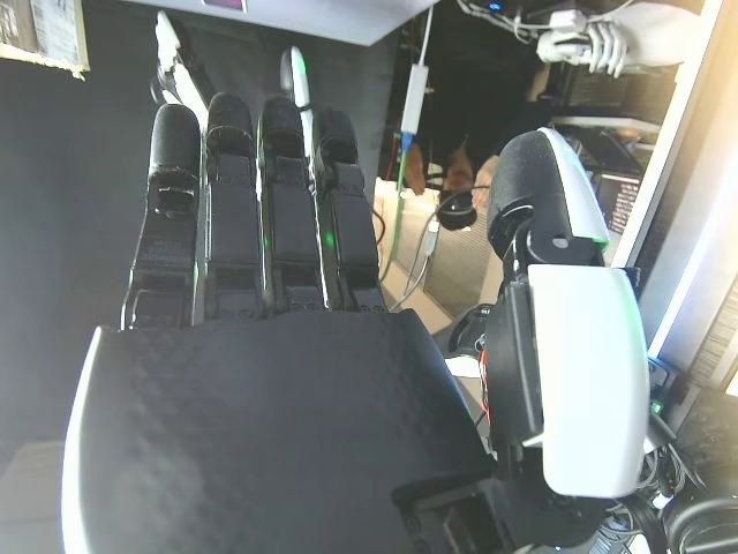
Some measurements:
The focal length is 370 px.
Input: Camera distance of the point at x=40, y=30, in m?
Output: Looks like 0.200 metres.
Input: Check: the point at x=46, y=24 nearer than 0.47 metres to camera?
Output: Yes.
